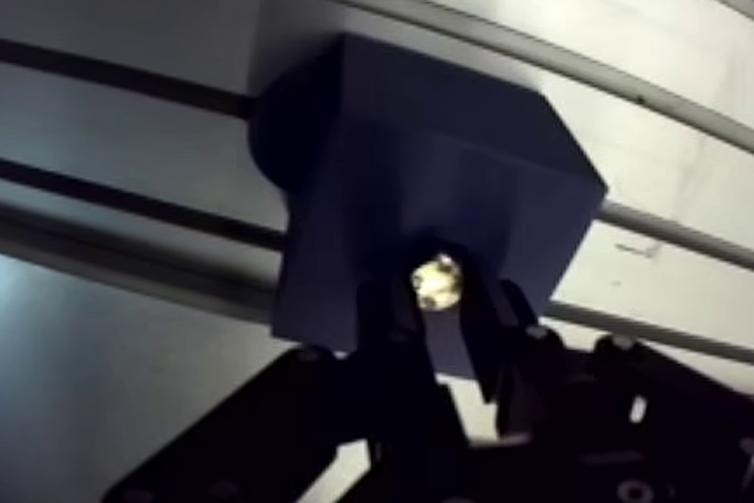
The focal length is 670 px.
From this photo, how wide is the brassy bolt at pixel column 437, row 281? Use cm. 1.4 cm
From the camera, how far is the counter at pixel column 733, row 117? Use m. 0.224 m
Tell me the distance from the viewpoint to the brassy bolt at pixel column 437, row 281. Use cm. 17.4 cm
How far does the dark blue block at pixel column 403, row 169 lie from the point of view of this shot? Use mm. 165 mm
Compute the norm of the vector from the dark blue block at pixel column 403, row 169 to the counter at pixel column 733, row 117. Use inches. 6.2 in
